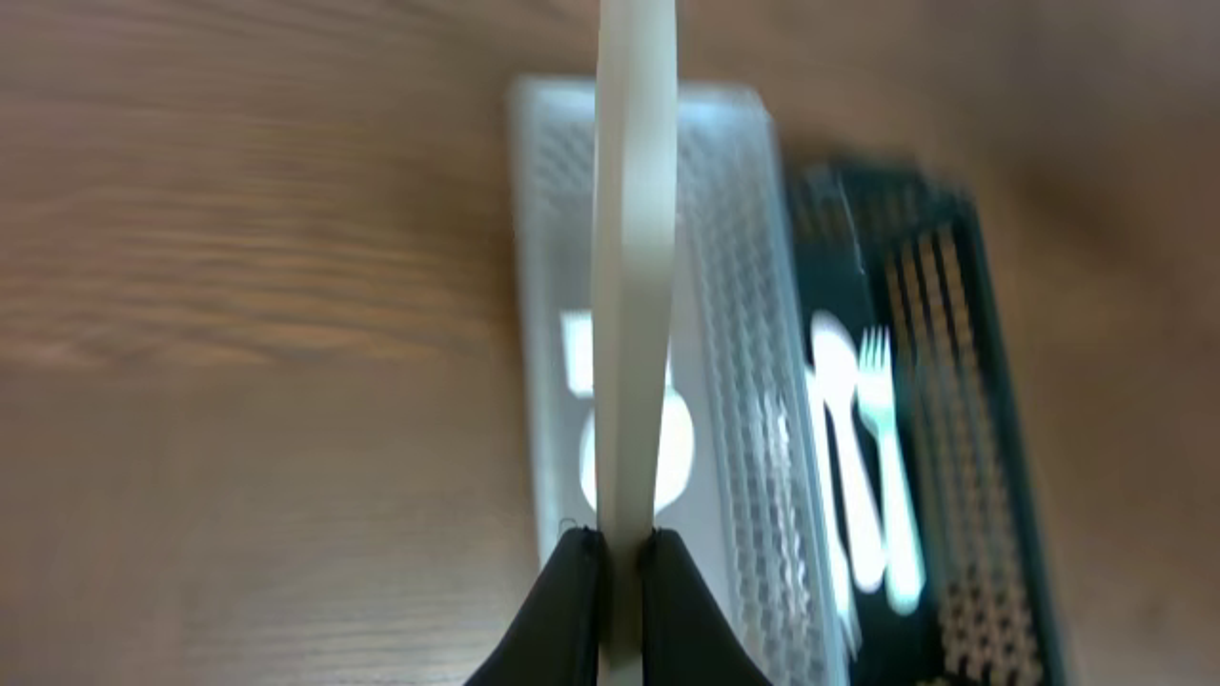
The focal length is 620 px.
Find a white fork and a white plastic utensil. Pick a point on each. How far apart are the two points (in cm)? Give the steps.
White fork: at (874, 387), depth ≈ 38.0 cm
White plastic utensil: at (835, 370), depth ≈ 38.1 cm
Gap in the image plane ≈ 2.6 cm
Depth gap = 38.1 - 38.0 = 0.1 cm
Distance = sqrt(gap in the image plane^2 + depth gap^2) = sqrt(2.6^2 + 0.1^2) = 2.6 cm
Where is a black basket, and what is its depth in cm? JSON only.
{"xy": [887, 241], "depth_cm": 37.6}
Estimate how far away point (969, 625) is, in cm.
33.1
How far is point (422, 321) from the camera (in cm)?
34.1
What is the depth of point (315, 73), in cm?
35.4
